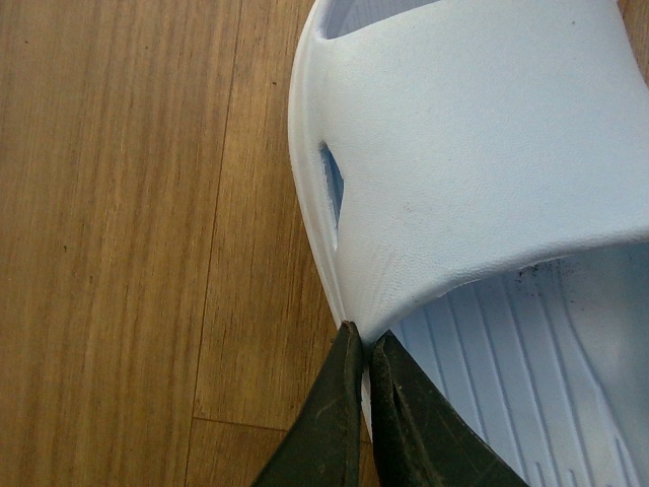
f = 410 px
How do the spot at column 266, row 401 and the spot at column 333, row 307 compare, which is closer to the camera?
the spot at column 333, row 307

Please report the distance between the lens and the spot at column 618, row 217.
7.1 cm

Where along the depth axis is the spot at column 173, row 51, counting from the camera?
15.2 cm

